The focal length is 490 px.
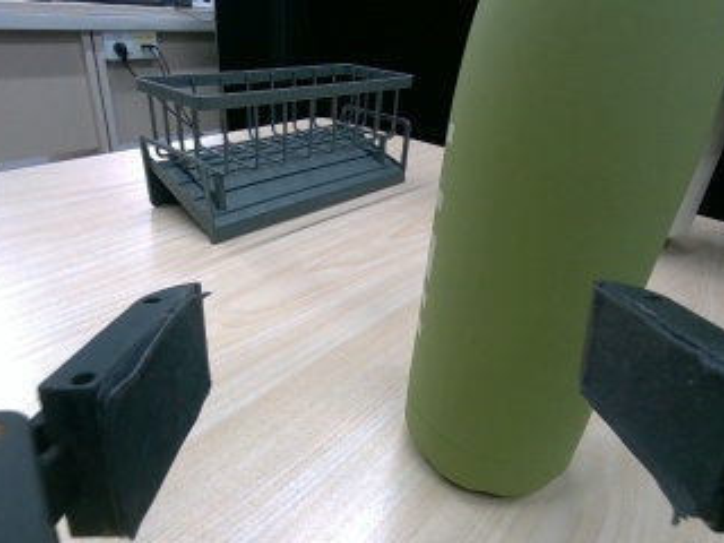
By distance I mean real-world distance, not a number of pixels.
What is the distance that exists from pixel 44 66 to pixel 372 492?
5.514 ft

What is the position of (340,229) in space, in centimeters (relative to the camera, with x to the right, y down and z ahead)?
(-1.7, -3.4, 39.5)

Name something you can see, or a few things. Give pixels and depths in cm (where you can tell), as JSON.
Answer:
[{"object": "bottle", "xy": [569, 227], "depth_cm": 12.8}, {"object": "basket", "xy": [274, 145]}]

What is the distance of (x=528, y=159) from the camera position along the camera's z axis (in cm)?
12.5

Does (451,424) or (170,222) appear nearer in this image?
(451,424)

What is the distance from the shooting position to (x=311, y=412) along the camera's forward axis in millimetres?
219

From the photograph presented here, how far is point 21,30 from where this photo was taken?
133.5 centimetres

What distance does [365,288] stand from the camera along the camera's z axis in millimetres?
317

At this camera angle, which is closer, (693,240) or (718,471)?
(718,471)

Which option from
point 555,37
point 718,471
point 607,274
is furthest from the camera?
point 607,274

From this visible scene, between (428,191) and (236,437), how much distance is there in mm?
345

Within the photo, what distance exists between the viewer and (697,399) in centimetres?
7.0

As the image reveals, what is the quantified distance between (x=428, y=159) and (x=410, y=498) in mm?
473

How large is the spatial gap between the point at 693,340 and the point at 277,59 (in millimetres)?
1669

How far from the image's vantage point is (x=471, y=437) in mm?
171

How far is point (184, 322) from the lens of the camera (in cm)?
8.7

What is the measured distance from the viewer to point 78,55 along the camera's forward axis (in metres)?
1.463

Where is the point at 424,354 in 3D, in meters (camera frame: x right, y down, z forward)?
(0.022, 0.030, 0.179)
